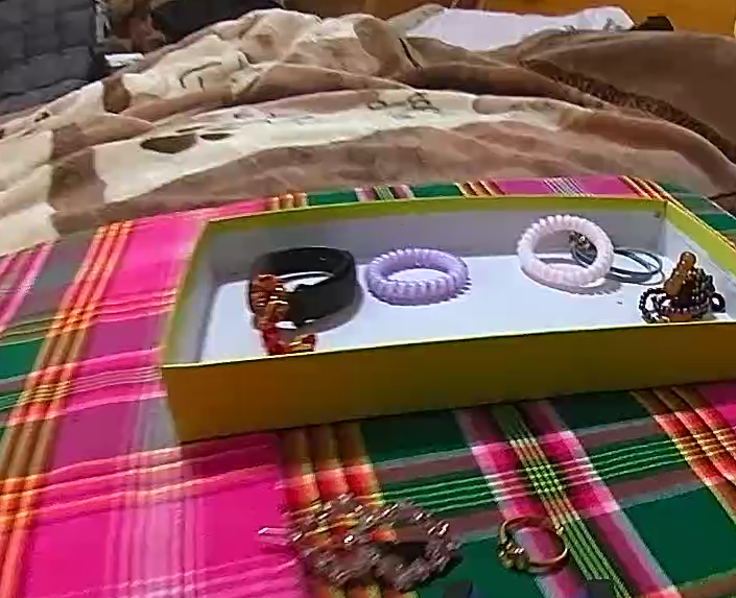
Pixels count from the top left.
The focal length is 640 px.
Pixel column 104, row 405 or pixel column 260, row 472: which one is farther away from the camera? pixel column 104, row 405
Pixel column 228, row 63 or pixel column 135, row 518: which one is farther away from the camera? pixel column 228, row 63
Pixel column 190, row 72 or pixel column 62, row 525: which one is farther away from the camera? pixel column 190, row 72
If I drew a straight line from pixel column 104, row 405 to pixel column 228, row 63, how long would it be? 119.4 centimetres
What is the distance between the camera and pixel column 333, row 24? 143.4 centimetres
